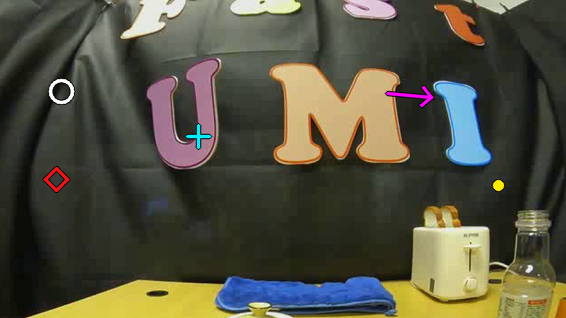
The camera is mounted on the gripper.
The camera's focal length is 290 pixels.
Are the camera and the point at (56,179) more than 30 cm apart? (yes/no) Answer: yes
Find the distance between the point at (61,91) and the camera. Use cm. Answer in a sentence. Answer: The depth is 67.7 cm.
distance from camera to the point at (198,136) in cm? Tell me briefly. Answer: 71.4 cm.
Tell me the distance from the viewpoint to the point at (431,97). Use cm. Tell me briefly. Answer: Close to 75.7 cm.
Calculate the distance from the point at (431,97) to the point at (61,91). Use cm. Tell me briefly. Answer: Estimated: 109.6 cm.
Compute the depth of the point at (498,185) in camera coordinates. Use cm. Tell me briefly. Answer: About 64.0 cm.
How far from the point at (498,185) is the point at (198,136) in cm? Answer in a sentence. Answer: I'd say 81.9 cm.
